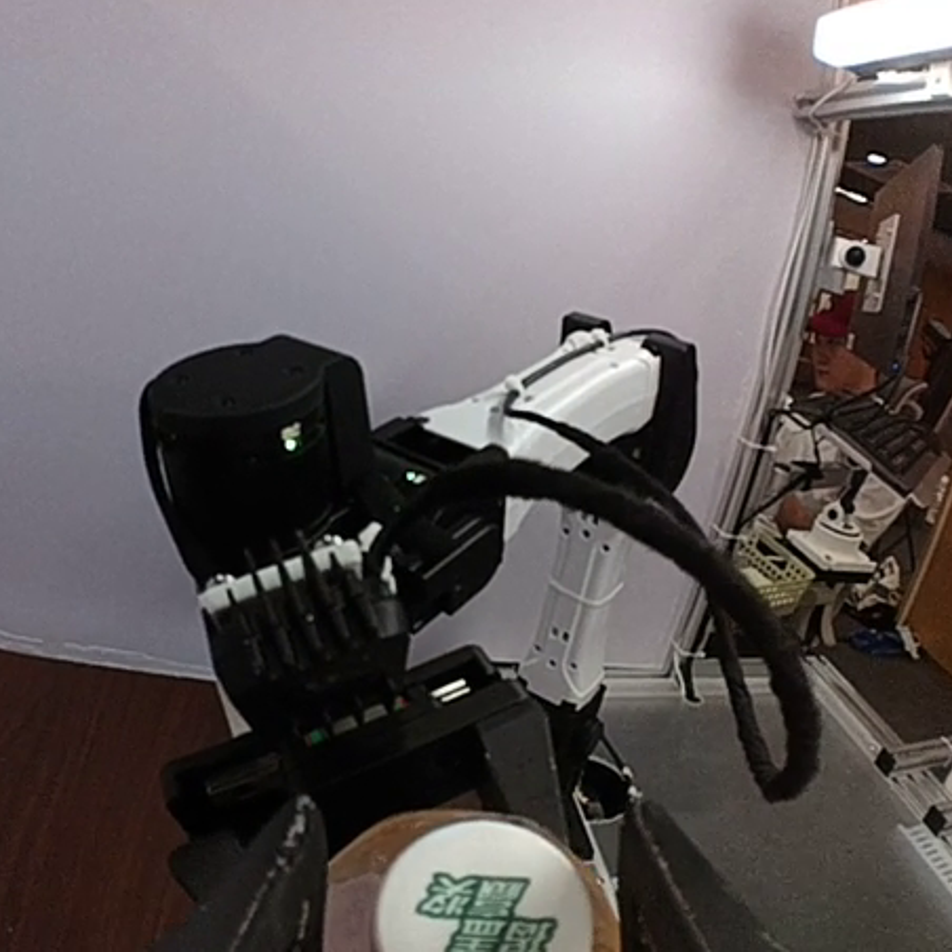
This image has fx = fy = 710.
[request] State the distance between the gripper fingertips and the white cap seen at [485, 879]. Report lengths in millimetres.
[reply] 13 millimetres.
